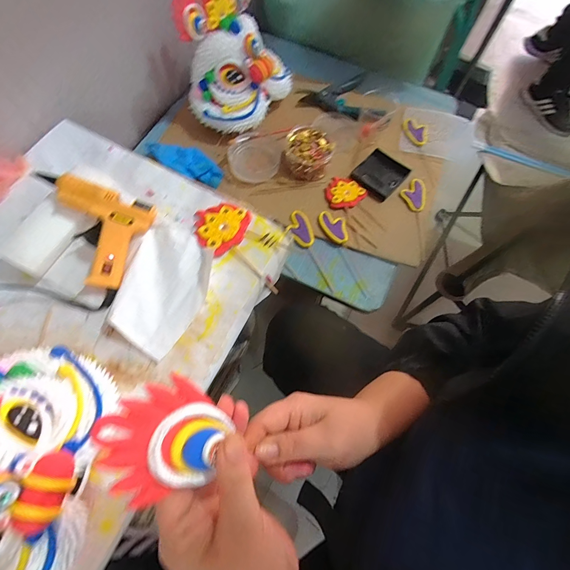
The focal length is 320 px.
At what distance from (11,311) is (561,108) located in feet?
6.64

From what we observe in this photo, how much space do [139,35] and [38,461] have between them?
695 millimetres

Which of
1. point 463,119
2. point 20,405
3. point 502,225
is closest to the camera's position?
point 20,405

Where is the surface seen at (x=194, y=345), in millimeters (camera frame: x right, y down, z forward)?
(-112, 76, 403)

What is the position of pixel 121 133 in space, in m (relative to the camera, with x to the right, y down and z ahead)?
(-0.329, -0.305, 0.652)

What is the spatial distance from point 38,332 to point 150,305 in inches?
5.73

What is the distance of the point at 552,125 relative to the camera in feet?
4.86

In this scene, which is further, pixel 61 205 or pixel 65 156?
pixel 65 156

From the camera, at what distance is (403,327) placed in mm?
978

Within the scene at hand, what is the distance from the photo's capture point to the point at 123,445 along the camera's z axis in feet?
0.58

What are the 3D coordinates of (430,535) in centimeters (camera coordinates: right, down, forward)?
(9.8, 16.9, 21.9)

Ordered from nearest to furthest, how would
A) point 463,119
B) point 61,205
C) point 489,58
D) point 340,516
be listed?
point 340,516
point 61,205
point 463,119
point 489,58

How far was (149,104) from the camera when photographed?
693mm

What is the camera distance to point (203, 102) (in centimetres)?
66.5

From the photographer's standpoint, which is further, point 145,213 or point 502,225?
point 502,225

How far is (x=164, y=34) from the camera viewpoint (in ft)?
2.12

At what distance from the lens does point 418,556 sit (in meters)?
0.22

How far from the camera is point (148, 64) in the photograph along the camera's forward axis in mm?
647

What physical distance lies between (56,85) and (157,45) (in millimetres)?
225

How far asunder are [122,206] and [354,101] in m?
0.57

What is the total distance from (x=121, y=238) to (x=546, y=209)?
57.4cm

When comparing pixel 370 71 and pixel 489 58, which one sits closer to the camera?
pixel 370 71

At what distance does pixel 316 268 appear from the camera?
614mm
